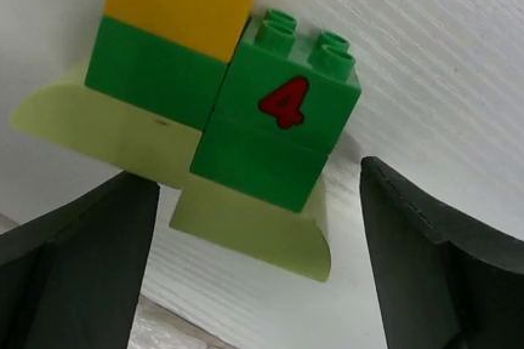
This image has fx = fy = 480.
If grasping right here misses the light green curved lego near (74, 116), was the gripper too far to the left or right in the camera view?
right

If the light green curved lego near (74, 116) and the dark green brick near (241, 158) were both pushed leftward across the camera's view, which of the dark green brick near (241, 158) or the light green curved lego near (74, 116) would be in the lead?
the light green curved lego

